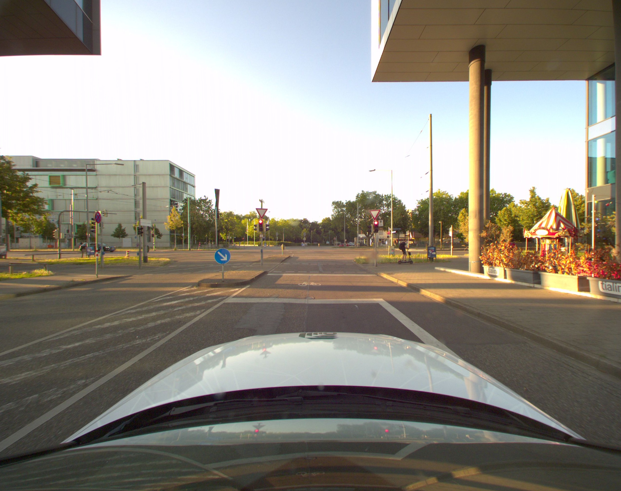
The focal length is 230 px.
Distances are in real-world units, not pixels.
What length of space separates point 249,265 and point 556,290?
1499 cm

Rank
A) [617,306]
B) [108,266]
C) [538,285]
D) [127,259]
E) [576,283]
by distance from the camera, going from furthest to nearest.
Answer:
[127,259]
[108,266]
[538,285]
[576,283]
[617,306]

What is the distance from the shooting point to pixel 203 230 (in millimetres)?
71243

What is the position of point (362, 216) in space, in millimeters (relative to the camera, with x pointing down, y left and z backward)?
(-8922, -15519, -75336)

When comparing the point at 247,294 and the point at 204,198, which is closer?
the point at 247,294

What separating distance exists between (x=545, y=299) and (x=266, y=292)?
7241 mm

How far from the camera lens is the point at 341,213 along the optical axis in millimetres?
76137

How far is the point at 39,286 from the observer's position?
29.0 ft

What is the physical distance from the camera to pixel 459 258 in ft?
68.7

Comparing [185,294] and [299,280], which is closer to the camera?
[185,294]

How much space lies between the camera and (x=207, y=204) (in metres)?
77.1

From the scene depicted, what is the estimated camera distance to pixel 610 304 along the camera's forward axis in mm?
5056

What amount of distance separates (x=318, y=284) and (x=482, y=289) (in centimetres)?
522

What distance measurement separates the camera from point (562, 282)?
653cm

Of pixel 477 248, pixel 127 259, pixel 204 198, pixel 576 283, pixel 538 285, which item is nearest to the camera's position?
pixel 576 283

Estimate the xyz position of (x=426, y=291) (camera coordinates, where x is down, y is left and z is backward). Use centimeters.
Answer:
(144, -343, -716)

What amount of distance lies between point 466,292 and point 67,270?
21130mm

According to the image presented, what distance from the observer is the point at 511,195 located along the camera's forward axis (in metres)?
63.2

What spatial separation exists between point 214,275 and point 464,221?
12571 mm

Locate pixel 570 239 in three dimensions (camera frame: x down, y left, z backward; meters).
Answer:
(-0.17, -9.37, -8.53)

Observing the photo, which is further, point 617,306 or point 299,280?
point 299,280

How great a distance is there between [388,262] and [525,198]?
64.7ft

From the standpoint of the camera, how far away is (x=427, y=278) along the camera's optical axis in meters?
9.34
